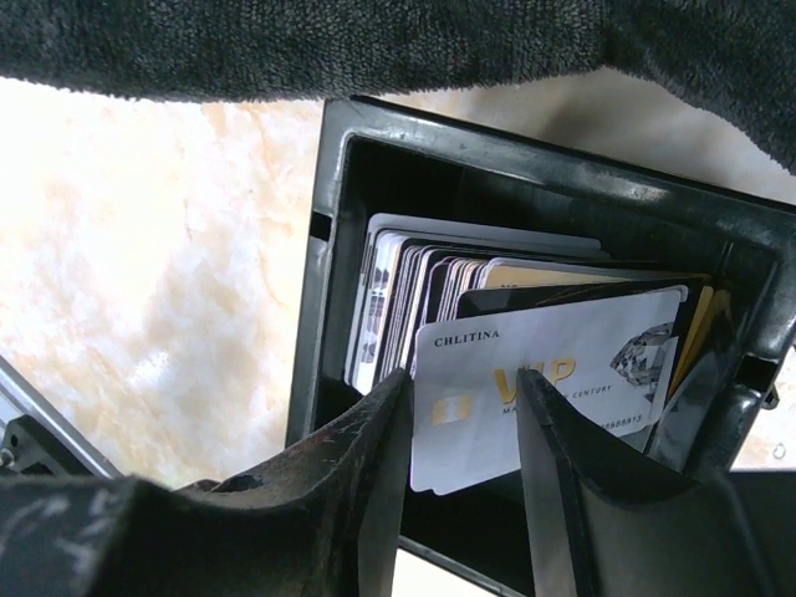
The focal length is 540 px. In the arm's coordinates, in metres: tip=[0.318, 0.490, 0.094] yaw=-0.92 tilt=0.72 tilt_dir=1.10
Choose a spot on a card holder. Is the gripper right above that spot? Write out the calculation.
Card holder: at (372, 179)
Going straight down, the gripper lands at: (466, 376)
Offset right in the picture ≈ -0.029 m
Offset up in the picture ≈ 0.053 m
Picture right, in the arm's axes = (cos(yaw), sin(yaw)) = (cos(-0.92), sin(-0.92)) = (0.606, -0.796)
Picture up, in the arm's axes = (-sin(yaw), cos(yaw)) = (0.796, 0.606)
Move = offset right × picture right + offset up × picture up = -0.029 × (0.606, -0.796) + 0.053 × (0.796, 0.606) = (0.025, 0.055) m
Target = tip + move = (0.318, 0.490) + (0.025, 0.055) = (0.343, 0.545) m
Distance to move = √(0.025² + 0.055²) = 0.060 m
Lined up (within 0.02 m)? 0.060 ≥ 0.02, so no
